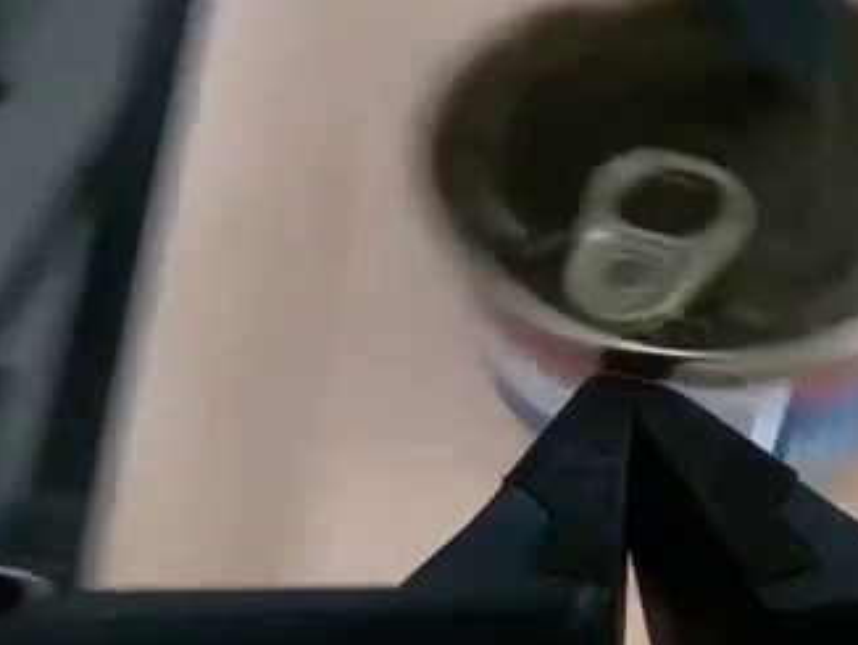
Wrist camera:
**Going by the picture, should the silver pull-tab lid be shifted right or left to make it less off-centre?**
Left

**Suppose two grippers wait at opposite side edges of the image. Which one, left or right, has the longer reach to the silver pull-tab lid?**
Left

